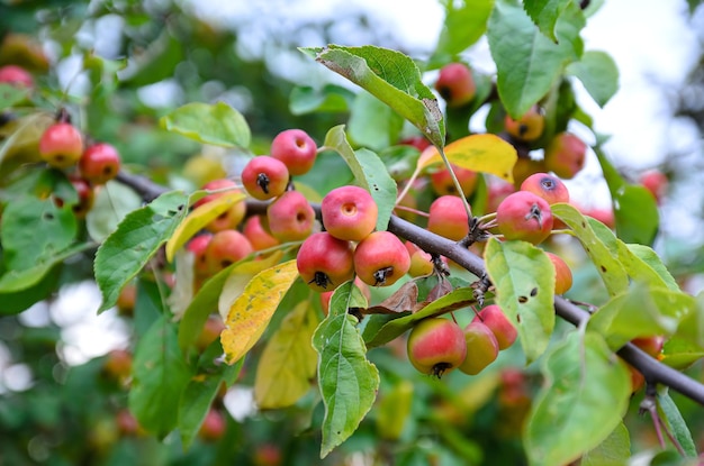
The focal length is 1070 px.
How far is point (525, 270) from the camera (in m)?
0.406
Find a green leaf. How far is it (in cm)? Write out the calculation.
Location: (344, 369)
Edge pixels: (340, 444), (346, 282)
Apparent size = sqrt((346 - 340)**2 + (444 - 282)**2) = 162 px
Physical size ~ 6.4 cm
Distance = focal length * physical size / apparent size = 1070 * 6.4 / 162 = 42.3 cm
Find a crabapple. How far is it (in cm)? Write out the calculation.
Location: (436, 346)
Edge pixels: (407, 353), (465, 339)
Apparent size = sqrt((465 - 407)**2 + (353 - 339)**2) = 60 px
Physical size ~ 2.4 cm
Distance = focal length * physical size / apparent size = 1070 * 2.4 / 60 = 42.8 cm
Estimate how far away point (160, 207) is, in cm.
50.8
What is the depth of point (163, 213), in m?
0.504
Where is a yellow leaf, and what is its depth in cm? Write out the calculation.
Location: (288, 361)
Edge pixels: (270, 408), (308, 301)
Apparent size = sqrt((308 - 270)**2 + (408 - 301)**2) = 114 px
Physical size ~ 5.9 cm
Distance = focal length * physical size / apparent size = 1070 * 5.9 / 114 = 55.4 cm
